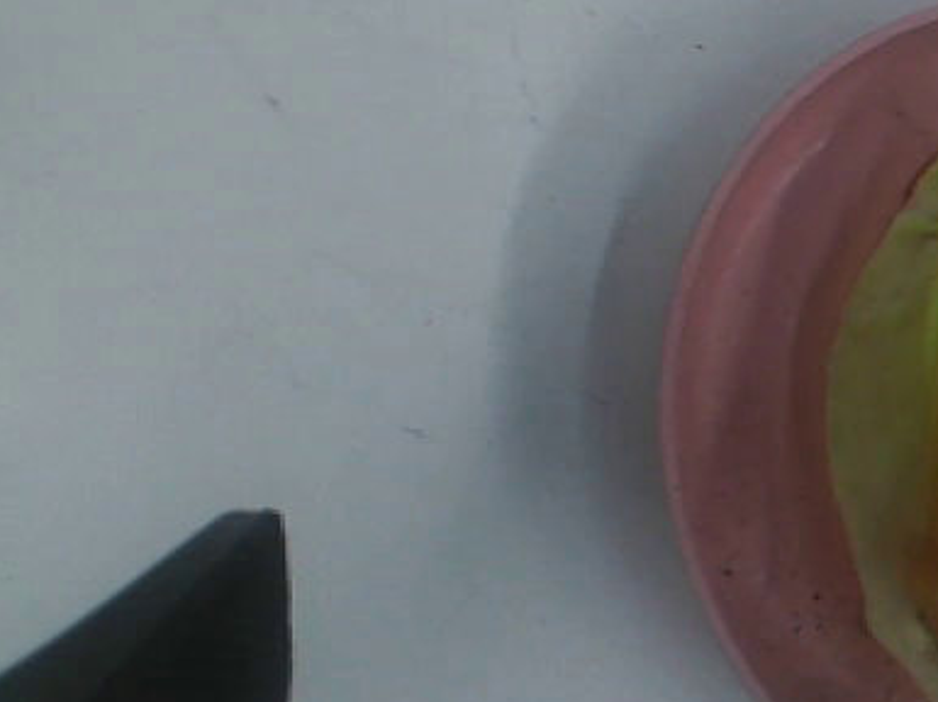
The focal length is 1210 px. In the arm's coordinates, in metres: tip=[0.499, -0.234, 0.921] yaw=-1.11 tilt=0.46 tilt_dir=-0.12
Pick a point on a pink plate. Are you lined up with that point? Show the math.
Pink plate: pixel (824, 174)
Where the gripper would land: (433, 422)
Gap right in the picture ≈ 0.096 m
Gap up in the picture ≈ 0.061 m
Picture right, in the arm's axes = (cos(yaw), sin(yaw)) = (cos(-1.11), sin(-1.11)) = (0.445, -0.896)
Picture up, in the arm's axes = (-sin(yaw), cos(yaw)) = (0.896, 0.445)
Move = gap right × picture right + gap up × picture up = 0.096 × (0.445, -0.896) + 0.061 × (0.896, 0.445) = (0.097, -0.059) m
New position = tip + move = (0.499, -0.234) + (0.097, -0.059) = (0.596, -0.293) m
Distance to move = √(0.097² + (-0.059)²) = 0.114 m
Lined up (within 0.02 m)? 0.114 ≥ 0.02, so no
